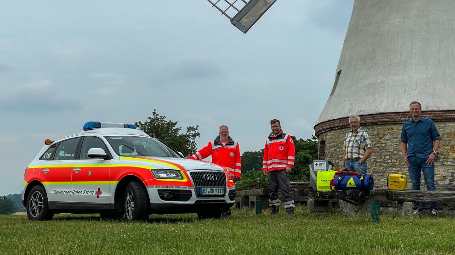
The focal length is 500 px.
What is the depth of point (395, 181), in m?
9.117
